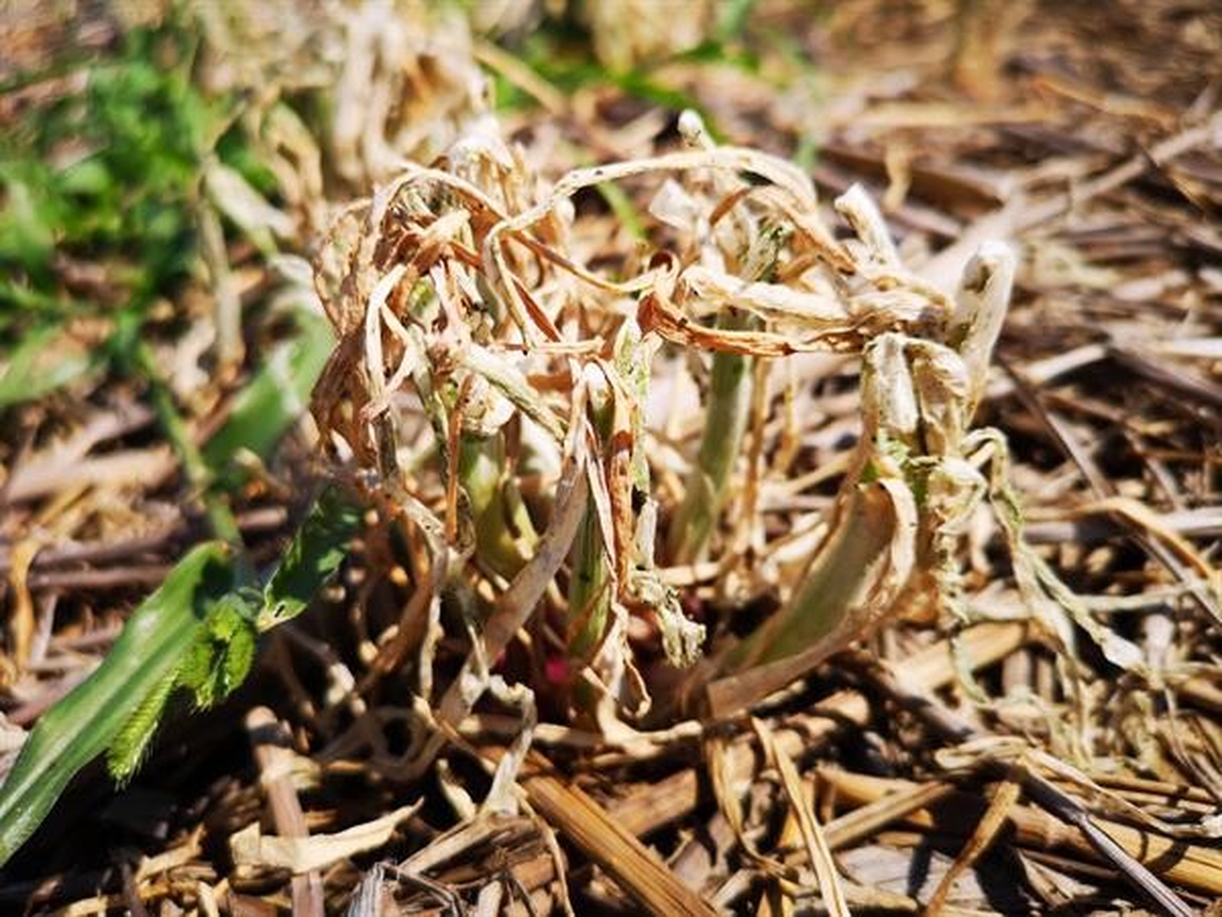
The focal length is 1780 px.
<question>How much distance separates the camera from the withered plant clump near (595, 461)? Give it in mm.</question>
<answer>346 mm</answer>
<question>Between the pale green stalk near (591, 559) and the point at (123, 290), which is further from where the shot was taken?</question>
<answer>The point at (123, 290)</answer>
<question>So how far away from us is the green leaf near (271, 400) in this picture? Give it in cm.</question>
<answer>46.4 cm</answer>
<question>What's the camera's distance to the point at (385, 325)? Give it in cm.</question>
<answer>35.6 cm</answer>
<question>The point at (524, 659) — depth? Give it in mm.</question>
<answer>405 mm</answer>
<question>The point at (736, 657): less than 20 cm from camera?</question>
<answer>No</answer>
